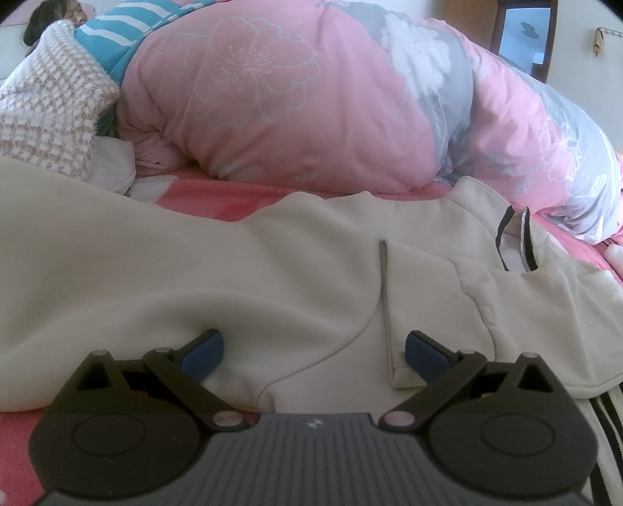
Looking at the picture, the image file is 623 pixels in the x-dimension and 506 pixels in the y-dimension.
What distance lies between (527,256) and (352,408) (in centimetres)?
31.6

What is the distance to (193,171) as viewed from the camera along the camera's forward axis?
1.038 ft

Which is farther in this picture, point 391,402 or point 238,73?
point 238,73

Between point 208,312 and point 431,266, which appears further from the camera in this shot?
point 431,266

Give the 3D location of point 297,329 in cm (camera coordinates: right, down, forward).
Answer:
(-0.9, 3.4, 15.3)

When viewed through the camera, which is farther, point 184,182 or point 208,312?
point 184,182

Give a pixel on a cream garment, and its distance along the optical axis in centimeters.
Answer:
[233, 265], 19.3 centimeters

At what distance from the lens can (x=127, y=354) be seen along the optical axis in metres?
0.115

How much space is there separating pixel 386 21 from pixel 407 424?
41.8 centimetres

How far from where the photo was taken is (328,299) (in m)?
0.179

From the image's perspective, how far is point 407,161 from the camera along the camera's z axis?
32.3 cm

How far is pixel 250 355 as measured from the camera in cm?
13.9

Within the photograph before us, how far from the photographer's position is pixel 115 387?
6.4cm

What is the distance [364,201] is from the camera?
260 mm

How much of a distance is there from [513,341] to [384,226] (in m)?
0.147

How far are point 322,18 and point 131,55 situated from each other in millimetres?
216

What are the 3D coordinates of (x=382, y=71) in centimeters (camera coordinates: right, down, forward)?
(7.8, -21.9, 26.8)

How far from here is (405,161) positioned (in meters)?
0.320
